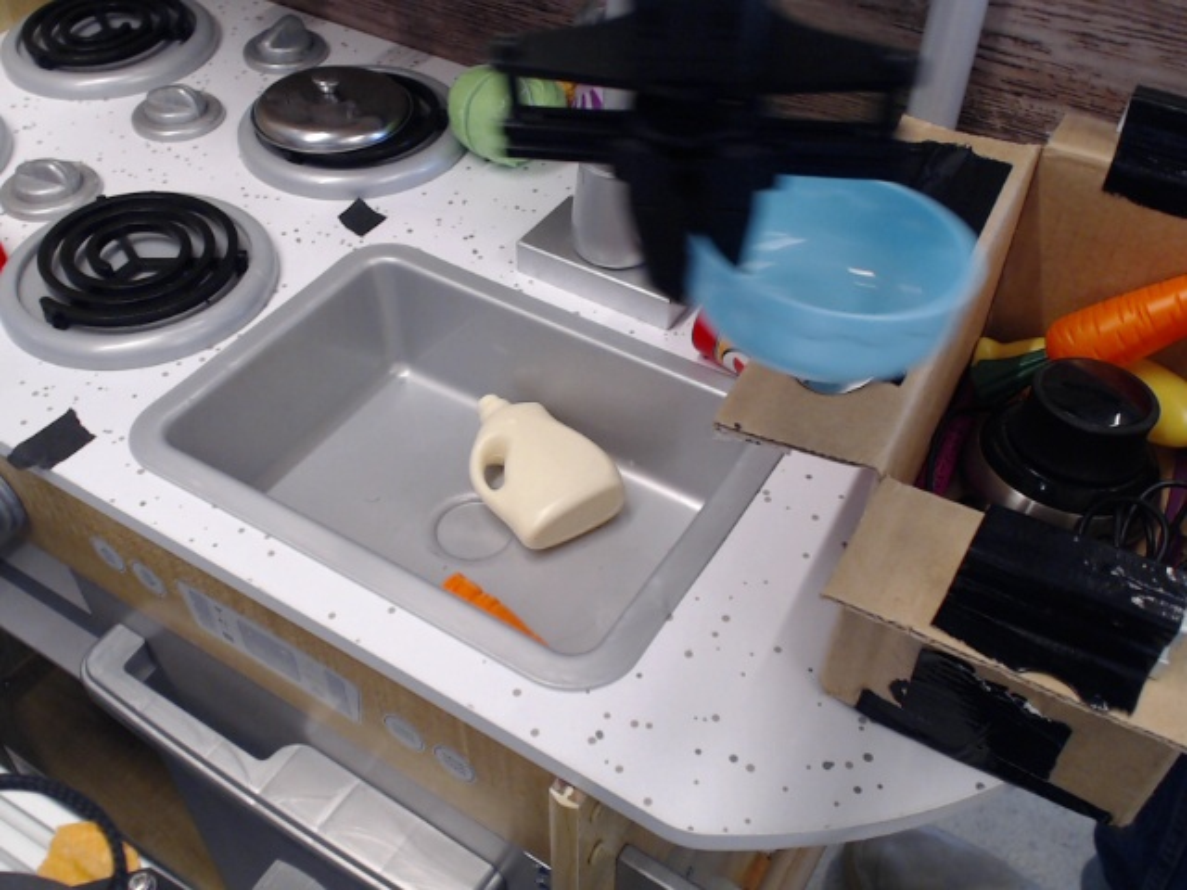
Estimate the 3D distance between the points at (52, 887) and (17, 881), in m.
0.009
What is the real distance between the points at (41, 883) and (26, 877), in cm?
0.4
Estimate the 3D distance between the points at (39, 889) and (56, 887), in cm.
0.4
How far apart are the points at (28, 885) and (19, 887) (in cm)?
0.2
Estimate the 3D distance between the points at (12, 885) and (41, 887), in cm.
0.7
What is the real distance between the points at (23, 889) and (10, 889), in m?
0.003
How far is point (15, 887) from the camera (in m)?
0.261
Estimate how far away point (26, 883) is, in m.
0.261
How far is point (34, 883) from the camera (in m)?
0.261
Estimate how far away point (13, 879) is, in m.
0.262
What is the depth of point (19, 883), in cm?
26.1
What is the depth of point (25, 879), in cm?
26.2
